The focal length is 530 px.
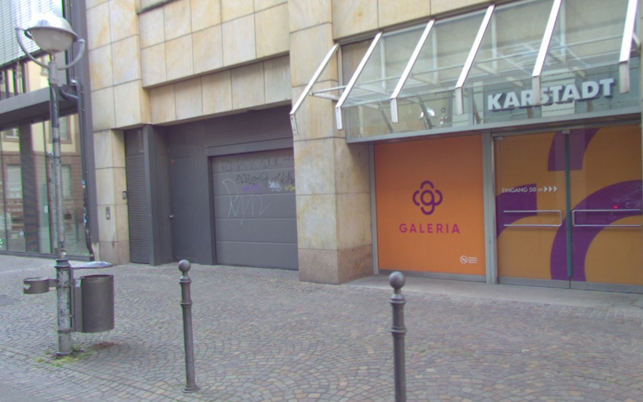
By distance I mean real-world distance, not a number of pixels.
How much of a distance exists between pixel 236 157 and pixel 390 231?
3784 mm

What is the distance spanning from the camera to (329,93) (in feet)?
27.4

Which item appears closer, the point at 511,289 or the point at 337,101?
the point at 511,289

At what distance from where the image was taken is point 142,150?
12355 millimetres

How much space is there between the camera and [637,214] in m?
6.77

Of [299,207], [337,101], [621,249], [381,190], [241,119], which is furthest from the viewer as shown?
[241,119]

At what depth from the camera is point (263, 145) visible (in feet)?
34.1

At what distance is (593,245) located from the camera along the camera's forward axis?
709 cm

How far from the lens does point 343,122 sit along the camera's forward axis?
28.4 feet

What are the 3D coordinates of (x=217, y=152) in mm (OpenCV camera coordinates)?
(-2169, -985, 11178)

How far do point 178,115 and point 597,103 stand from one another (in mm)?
8081

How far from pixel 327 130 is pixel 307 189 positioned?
3.35 feet

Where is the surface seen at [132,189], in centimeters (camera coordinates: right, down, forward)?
(-438, -26, 1252)

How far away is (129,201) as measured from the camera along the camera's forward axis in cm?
1263

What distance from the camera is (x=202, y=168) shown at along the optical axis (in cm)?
1147

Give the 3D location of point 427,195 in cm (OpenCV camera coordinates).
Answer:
(175, -9, 861)

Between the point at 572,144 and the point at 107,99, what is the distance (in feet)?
32.7

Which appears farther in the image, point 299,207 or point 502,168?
point 299,207

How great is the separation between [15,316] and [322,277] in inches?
178

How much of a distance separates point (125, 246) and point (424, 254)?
7475mm

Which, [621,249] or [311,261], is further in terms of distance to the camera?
[311,261]

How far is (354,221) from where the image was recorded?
8.86m

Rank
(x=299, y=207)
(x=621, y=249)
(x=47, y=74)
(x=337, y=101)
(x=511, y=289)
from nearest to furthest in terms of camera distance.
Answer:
1. (x=47, y=74)
2. (x=621, y=249)
3. (x=511, y=289)
4. (x=337, y=101)
5. (x=299, y=207)
